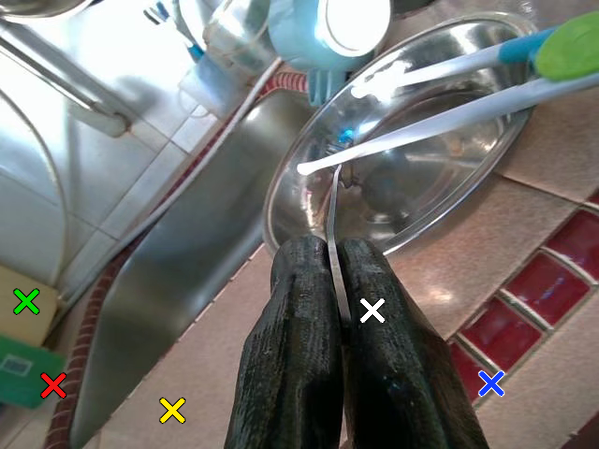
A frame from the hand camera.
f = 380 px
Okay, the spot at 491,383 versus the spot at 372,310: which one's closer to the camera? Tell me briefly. The nearer one is the spot at 372,310.
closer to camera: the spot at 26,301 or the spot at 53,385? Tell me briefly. The closer one is the spot at 53,385.
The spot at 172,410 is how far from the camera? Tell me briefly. The camera is 21.8 centimeters from the spot at 172,410.
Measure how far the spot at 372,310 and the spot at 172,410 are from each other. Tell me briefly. The distance is about 19.8 centimeters.
